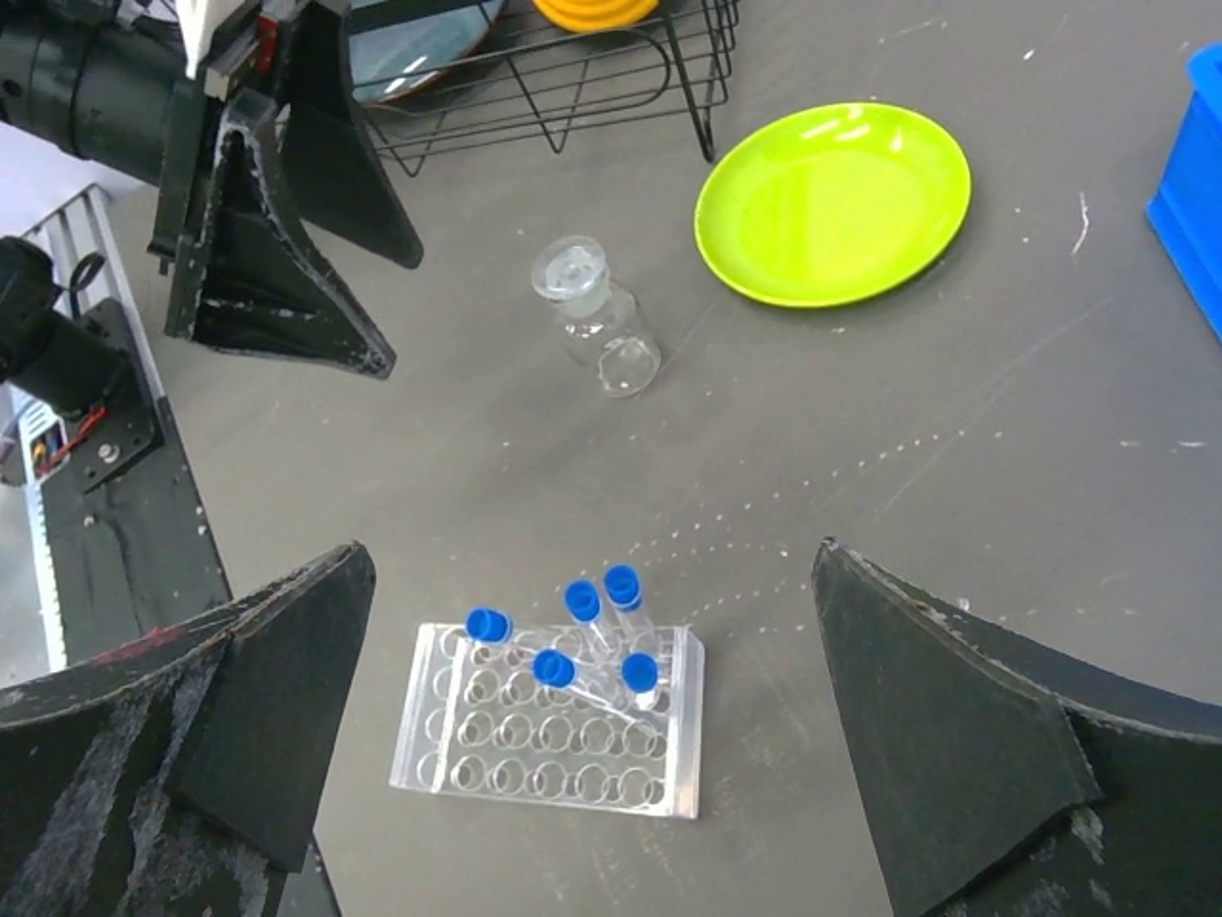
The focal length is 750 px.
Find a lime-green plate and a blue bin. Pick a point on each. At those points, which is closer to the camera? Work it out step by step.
Lime-green plate: pixel (837, 199), depth ≈ 43.6 cm
Blue bin: pixel (1186, 209), depth ≈ 33.8 cm
Comparison: 33.8 < 43.6
Closer: blue bin
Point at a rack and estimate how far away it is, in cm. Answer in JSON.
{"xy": [541, 81], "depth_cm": 58.5}
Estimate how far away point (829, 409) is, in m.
0.384
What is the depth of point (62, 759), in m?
0.064
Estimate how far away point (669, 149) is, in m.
0.510
